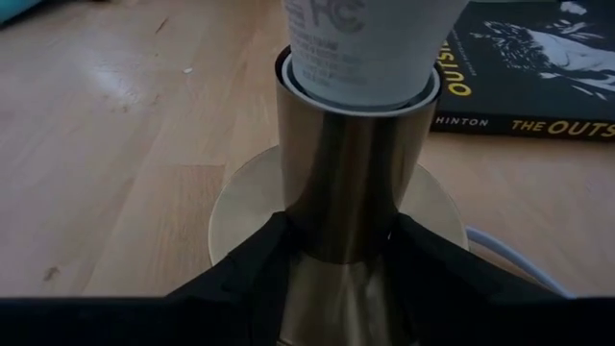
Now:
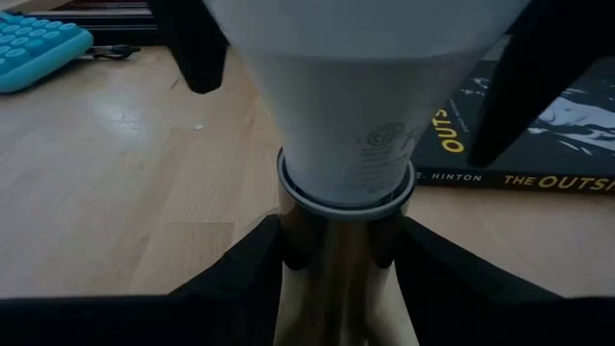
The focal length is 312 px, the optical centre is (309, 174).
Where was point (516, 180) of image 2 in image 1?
[524, 125]
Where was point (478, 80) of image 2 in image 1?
[488, 23]
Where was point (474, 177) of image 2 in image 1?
[480, 121]
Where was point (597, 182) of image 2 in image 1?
[609, 128]
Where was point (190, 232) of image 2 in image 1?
[179, 173]
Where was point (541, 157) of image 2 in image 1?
[553, 101]
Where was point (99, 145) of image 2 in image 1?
[79, 87]
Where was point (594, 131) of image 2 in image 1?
[609, 76]
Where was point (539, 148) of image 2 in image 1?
[551, 93]
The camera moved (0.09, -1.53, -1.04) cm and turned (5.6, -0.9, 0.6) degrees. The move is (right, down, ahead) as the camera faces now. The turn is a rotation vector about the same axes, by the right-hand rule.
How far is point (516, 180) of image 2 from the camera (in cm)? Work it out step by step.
Same point in image 1: (524, 125)
Lens distortion: small
Corrected for the turn = (524, 125) rotated by (-5.6, 0.9, -0.6) degrees = (529, 153)
Parallax in y = 153 - 180 = -27 px
Pixels from centre = 153 - 174 = -21 px
Depth = (focal length · move down - pixels from centre · move ahead) / parallax = (312 · (-1.53) - (-21) · (-1.04)) / (-27) = (-477.36 - 21.84) / (-27) = -499.2 / (-27) = 18.5 cm
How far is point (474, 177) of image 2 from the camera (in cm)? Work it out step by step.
Same point in image 1: (480, 121)
Lens distortion: small
Corrected for the turn = (480, 121) rotated by (-5.6, 0.9, -0.6) degrees = (484, 150)
Parallax in y = 150 - 177 = -27 px
Pixels from centre = 150 - 174 = -24 px
Depth = (focal length · move down - pixels from centre · move ahead) / parallax = (312 · (-1.53) - (-24) · (-1.04)) / (-27) = (-477.36 - 24.96) / (-27) = -502.32 / (-27) = 18.6 cm
